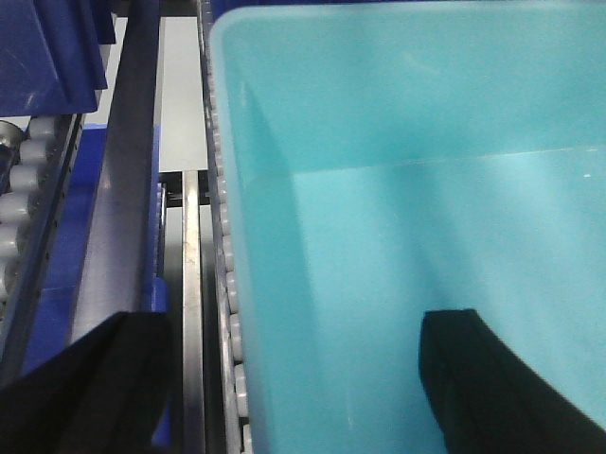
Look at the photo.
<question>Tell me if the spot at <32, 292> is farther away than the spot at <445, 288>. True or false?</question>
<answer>True</answer>
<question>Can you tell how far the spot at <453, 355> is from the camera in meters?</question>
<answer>0.09 m</answer>
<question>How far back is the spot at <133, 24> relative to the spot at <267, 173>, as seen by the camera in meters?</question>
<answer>0.26 m</answer>
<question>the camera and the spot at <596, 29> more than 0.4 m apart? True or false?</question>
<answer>False</answer>
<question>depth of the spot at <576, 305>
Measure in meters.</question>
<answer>0.22 m</answer>
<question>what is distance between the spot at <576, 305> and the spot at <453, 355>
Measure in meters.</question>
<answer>0.17 m</answer>
